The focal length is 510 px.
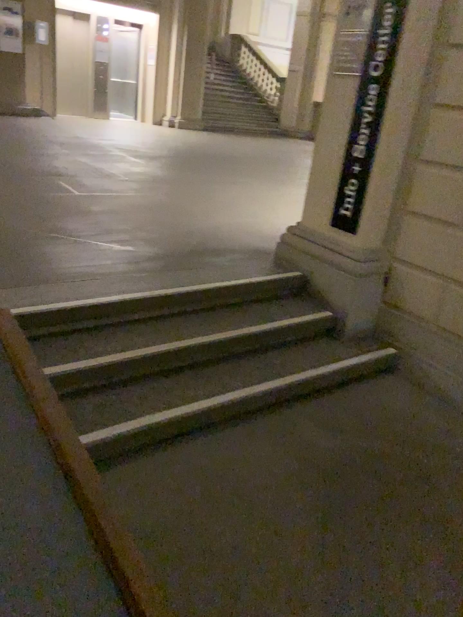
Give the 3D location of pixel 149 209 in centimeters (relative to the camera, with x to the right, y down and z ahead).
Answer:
(-69, -78, 434)

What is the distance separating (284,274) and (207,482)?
1.48 m

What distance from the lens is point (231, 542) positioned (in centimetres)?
176

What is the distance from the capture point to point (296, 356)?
2.80 metres

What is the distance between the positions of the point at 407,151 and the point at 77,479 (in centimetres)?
237

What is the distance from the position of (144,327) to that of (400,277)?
1.50m

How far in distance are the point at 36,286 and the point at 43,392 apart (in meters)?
0.99

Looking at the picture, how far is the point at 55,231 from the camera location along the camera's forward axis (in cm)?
349

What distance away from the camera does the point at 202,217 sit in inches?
169

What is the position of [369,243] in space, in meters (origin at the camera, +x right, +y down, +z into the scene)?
(0.80, -0.34, 2.97)

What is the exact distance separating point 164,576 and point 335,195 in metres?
2.30

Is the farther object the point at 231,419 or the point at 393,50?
the point at 393,50

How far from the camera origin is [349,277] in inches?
116

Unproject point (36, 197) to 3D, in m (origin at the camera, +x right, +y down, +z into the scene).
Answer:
(-1.63, -0.87, 4.29)

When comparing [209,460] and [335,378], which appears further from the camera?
[335,378]

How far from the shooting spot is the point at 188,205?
4637 millimetres

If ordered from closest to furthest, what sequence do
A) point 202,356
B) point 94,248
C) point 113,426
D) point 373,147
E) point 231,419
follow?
point 113,426
point 231,419
point 202,356
point 373,147
point 94,248

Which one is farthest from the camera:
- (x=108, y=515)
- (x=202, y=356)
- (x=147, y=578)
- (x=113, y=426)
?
(x=202, y=356)

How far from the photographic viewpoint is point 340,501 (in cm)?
201

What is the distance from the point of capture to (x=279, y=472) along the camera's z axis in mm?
2121

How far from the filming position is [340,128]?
299 centimetres

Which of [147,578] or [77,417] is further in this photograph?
[77,417]

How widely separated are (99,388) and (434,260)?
1.86 meters
